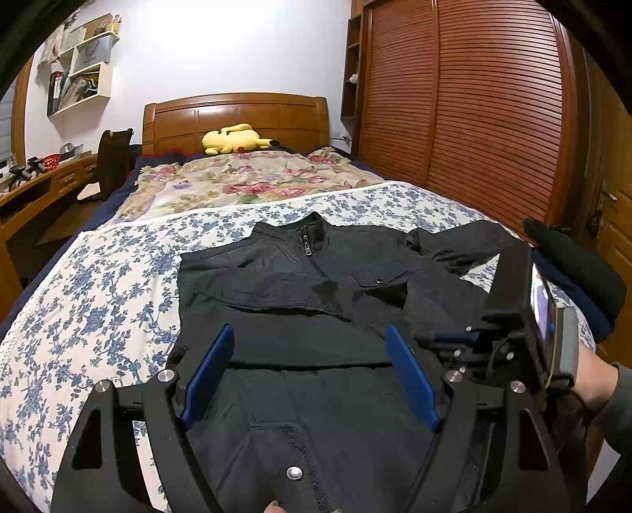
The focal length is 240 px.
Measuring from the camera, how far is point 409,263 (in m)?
0.440

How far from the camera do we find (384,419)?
185mm

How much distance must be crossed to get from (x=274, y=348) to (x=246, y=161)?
1.251 metres

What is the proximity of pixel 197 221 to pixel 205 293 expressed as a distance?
341mm

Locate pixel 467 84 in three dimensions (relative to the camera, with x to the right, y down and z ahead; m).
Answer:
(0.655, -0.752, 0.638)

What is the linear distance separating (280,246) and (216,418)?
0.343 m

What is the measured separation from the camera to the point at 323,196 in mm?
775

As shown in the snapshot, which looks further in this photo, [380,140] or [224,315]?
[380,140]

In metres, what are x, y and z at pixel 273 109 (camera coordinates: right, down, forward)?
(-0.266, -1.121, 1.485)

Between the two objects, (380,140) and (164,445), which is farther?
(380,140)

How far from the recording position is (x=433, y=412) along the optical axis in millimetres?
60

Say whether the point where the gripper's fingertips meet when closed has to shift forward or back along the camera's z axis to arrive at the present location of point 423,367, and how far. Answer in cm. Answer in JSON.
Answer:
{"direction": "back", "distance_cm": 5.2}

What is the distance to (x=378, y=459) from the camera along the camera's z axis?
149 mm

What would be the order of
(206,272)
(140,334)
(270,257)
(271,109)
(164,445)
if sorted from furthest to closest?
(271,109) → (270,257) → (206,272) → (140,334) → (164,445)

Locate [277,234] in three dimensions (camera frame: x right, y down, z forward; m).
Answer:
(-0.068, -0.064, 0.508)

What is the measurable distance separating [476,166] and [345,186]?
0.566 metres

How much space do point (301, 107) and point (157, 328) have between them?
181.3 cm

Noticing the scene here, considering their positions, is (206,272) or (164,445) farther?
(206,272)

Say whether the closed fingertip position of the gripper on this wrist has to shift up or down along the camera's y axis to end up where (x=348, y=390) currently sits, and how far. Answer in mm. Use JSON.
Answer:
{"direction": "down", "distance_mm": 87}

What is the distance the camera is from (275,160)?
1315 mm

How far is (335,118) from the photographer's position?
5.742 feet

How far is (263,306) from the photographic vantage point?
1.048 ft

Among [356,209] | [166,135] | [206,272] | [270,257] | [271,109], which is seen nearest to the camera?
[206,272]

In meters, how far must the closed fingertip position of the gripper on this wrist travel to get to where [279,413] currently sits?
0.119

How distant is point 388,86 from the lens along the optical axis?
1.101 metres

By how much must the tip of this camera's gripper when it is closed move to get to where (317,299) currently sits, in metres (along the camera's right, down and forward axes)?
(0.010, 0.013, 0.208)

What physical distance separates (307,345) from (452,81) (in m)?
1.183
